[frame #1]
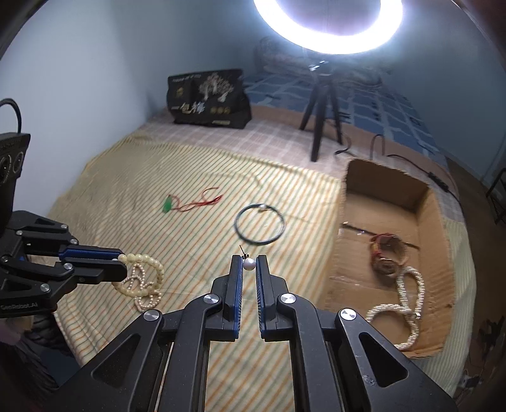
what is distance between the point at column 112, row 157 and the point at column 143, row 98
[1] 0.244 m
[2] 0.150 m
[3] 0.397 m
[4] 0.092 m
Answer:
1
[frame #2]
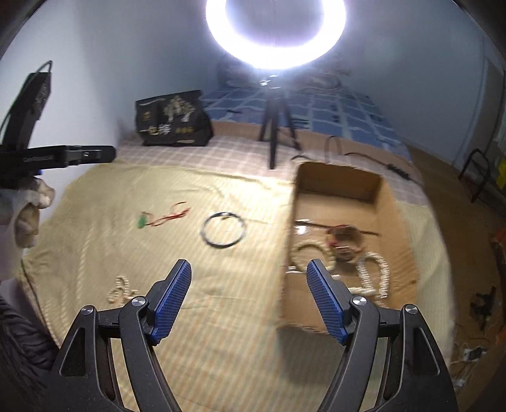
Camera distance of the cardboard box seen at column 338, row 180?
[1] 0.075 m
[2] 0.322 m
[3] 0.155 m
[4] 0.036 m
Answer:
2
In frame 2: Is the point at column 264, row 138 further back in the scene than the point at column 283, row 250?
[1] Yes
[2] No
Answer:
1
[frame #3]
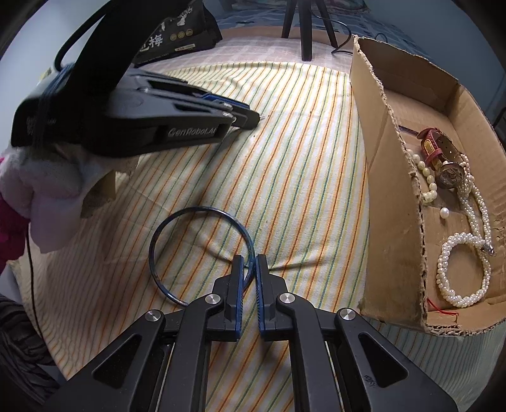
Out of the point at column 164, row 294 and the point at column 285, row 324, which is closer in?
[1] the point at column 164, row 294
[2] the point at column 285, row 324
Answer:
2
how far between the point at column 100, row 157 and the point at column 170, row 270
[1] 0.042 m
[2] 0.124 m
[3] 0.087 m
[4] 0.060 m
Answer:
3
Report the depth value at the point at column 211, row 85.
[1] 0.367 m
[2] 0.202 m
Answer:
2
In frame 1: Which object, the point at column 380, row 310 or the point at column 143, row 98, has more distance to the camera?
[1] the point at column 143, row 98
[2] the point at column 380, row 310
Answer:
1
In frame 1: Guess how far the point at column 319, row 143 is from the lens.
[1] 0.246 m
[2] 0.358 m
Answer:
2
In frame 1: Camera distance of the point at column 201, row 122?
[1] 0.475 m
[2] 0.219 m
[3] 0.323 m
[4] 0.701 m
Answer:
1
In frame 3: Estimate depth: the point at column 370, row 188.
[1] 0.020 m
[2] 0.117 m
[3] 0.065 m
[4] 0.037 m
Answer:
2
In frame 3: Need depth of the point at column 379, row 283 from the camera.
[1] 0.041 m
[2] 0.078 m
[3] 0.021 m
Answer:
2
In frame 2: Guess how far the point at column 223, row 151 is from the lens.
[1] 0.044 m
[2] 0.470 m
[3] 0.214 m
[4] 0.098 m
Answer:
2
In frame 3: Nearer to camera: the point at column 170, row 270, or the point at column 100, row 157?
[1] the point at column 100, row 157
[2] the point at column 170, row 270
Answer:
1
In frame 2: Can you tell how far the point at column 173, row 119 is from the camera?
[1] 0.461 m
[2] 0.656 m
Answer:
1
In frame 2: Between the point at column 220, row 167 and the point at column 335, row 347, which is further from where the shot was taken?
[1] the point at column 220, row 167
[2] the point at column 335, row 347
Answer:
1
